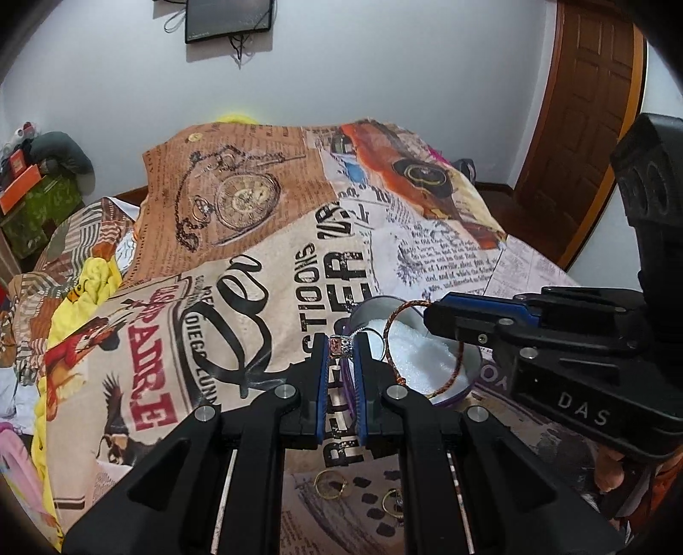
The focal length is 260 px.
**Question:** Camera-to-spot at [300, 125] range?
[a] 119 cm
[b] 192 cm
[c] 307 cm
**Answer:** a

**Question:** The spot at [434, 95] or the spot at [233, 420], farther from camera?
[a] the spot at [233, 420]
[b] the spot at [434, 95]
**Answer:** b

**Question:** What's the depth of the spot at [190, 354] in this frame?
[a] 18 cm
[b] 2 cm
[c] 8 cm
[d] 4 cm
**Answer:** a

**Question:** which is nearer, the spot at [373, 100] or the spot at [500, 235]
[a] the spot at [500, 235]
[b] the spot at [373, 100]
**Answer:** a

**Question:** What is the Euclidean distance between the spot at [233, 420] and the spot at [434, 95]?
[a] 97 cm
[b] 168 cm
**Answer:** b

